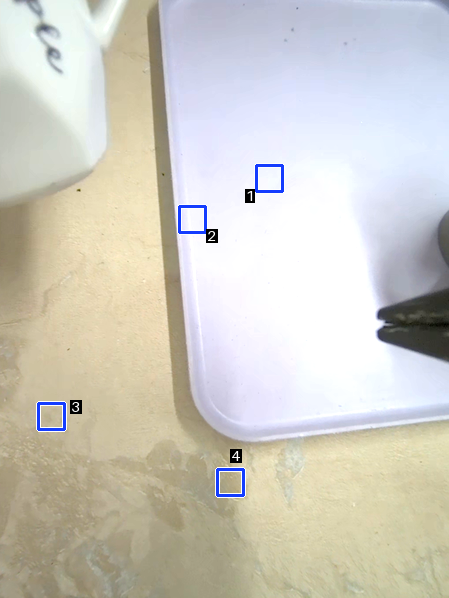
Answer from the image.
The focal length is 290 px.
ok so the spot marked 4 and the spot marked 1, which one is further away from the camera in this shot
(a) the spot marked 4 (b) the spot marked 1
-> b
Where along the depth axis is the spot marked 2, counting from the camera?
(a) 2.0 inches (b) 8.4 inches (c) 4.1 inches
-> b
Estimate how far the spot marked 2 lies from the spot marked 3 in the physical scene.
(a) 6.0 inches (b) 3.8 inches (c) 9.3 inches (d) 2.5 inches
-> a
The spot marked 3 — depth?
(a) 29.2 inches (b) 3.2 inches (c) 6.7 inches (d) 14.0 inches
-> c
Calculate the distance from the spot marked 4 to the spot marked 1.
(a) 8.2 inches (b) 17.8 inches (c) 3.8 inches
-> a
